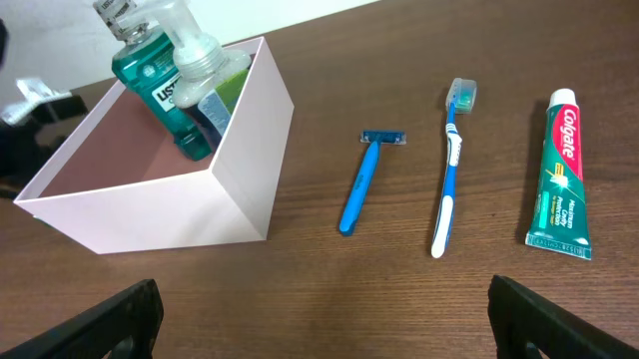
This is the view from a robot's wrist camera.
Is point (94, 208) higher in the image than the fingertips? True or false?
true
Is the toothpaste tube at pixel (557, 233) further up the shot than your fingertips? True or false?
true
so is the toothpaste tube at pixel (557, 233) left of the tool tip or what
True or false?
false
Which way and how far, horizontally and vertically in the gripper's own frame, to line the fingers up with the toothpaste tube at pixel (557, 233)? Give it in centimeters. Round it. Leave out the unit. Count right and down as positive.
(15, 4)
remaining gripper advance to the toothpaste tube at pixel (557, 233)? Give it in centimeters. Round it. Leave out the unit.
10
